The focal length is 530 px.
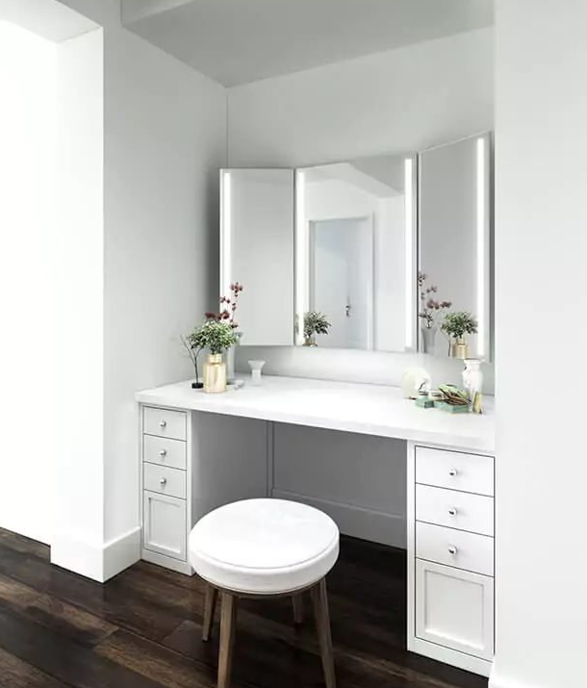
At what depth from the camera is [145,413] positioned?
7.97 feet

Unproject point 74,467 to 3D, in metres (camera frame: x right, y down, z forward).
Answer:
(-0.98, 0.55, 2.36)

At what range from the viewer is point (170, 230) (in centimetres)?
258

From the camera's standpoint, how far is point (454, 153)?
2.26 metres

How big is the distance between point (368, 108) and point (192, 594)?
2312 mm

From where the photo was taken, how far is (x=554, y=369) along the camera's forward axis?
1409 mm

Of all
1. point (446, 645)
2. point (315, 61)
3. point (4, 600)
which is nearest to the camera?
point (446, 645)

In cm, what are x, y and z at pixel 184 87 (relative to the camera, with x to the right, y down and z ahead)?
(-55, -129, 263)

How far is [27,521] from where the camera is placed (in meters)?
2.67

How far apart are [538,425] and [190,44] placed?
2.21m

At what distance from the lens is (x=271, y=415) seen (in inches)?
80.4

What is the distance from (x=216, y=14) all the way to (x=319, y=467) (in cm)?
215

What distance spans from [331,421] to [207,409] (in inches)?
21.9

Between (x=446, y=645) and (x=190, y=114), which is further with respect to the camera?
(x=190, y=114)

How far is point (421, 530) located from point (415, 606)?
0.87ft

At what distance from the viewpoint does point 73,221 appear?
2.30 meters

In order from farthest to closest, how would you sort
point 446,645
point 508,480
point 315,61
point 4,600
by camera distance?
1. point 315,61
2. point 4,600
3. point 446,645
4. point 508,480

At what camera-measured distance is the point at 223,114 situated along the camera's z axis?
2.90 m

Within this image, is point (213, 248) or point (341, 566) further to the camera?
point (213, 248)

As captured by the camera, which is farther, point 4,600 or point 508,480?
point 4,600

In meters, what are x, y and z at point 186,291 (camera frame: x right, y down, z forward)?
(-0.55, -0.27, 2.70)

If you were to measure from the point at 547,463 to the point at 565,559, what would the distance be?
25cm

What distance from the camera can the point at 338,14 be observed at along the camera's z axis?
2165 mm
